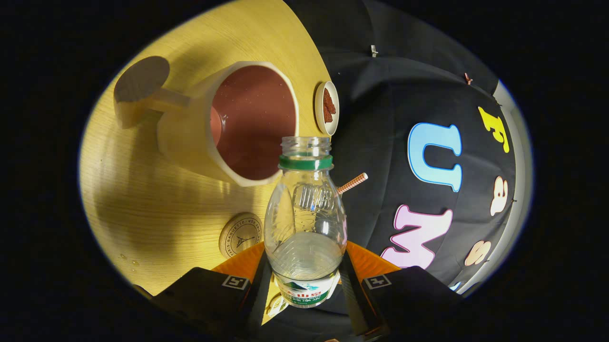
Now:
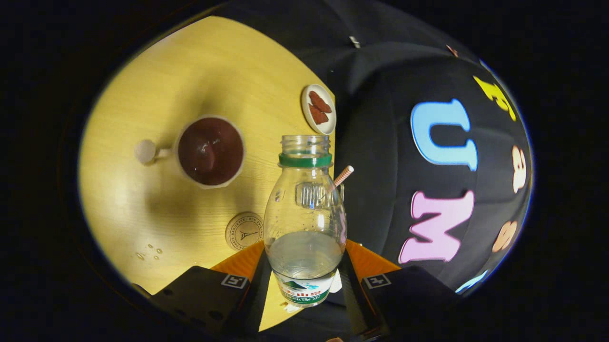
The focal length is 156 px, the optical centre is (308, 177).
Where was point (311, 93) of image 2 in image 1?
[325, 90]
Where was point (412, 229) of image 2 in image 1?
[392, 238]
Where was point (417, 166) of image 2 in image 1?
[405, 181]
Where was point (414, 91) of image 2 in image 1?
[417, 110]
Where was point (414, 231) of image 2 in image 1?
[394, 241]
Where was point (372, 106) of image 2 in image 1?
[373, 116]
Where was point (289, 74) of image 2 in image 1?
[308, 68]
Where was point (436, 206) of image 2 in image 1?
[417, 220]
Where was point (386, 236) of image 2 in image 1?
[367, 243]
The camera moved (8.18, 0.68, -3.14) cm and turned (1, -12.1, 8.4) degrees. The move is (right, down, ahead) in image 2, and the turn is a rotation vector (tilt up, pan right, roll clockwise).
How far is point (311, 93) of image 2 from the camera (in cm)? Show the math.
Match in image 1: (325, 90)
Lens distortion: too large to triangulate
Depth by eye ~ 43.1 cm
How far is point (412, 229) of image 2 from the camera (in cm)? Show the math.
Match in image 1: (392, 238)
Lens distortion: too large to triangulate
Depth by eye ~ 43.3 cm
